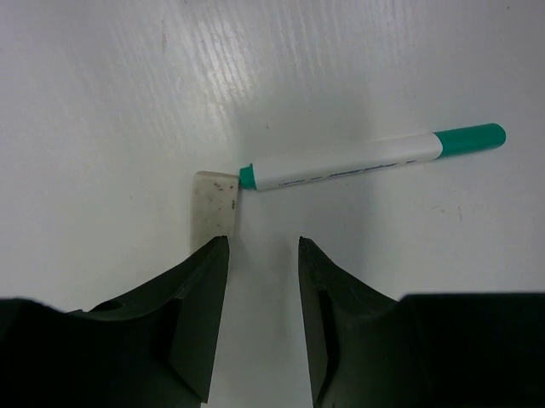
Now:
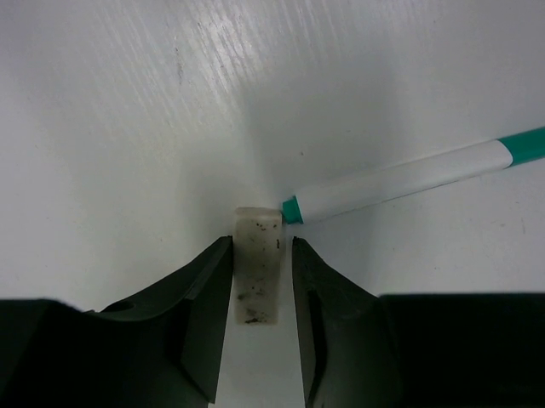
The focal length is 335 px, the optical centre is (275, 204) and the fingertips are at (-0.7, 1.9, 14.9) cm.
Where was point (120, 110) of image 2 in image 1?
[106, 70]
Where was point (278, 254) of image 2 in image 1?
[232, 215]
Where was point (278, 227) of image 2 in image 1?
[235, 188]
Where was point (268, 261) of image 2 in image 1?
[223, 221]
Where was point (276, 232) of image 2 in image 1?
[232, 193]
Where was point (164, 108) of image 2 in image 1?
[147, 73]
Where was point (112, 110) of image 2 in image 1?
[99, 70]
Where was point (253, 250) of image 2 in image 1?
[209, 209]
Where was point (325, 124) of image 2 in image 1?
[288, 102]
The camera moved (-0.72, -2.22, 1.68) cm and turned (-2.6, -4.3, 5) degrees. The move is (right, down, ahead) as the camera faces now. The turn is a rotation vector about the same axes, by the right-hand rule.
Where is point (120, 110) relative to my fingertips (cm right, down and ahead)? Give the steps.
Same point in image 1: (106, 70)
Lens distortion: small
Without the rotation = (106, 70) rotated by (2.6, 4.3, -5) degrees = (122, 71)
Disparity in y = 71 - 110 = -39 px
Pixels from centre = 71 - 204 = -133 px
Depth = (focal length * move down - pixels from centre * move ahead) / disparity = (335 * (-2.22) - (-133) * 1.68) / (-39) = (-743.7 - (-223.44)) / (-39) = -520.26 / (-39) = 13.3 cm
Right of the camera = (x - centre x) * depth / focal length = (120 - 275) * 13.3 / 335 = -6.2 cm
Down from the camera = (y - centre y) * depth / focal length = (110 - 204) * 13.3 / 335 = -3.7 cm
Offset = (right, down, depth) - fingertips = (-6.2, -3.7, 13.3) - (-0.7, 1.9, 14.9) = (-5.5, -5.6, -1.6) cm
Between the fingers? no
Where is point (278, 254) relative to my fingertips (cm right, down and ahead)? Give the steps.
Same point in image 1: (232, 215)
Lens distortion: small
Without the rotation = (232, 215) rotated by (2.6, 4.3, -5) degrees = (258, 202)
Disparity in y = 202 - 254 = -52 px
Pixels from centre = 202 - 204 = -2 px
Depth = (focal length * move down - pixels from centre * move ahead) / disparity = (335 * (-2.22) - (-2) * 1.68) / (-52) = (-743.7 - (-3.36)) / (-52) = -740.34 / (-52) = 14.2 cm
Right of the camera = (x - centre x) * depth / focal length = (278 - 275) * 14.2 / 335 = 0.1 cm
Down from the camera = (y - centre y) * depth / focal length = (254 - 204) * 14.2 / 335 = 2.1 cm
Offset = (right, down, depth) - fingertips = (0.1, 2.1, 14.2) - (-0.7, 1.9, 14.9) = (0.8, 0.2, -0.7) cm
Between the fingers? yes
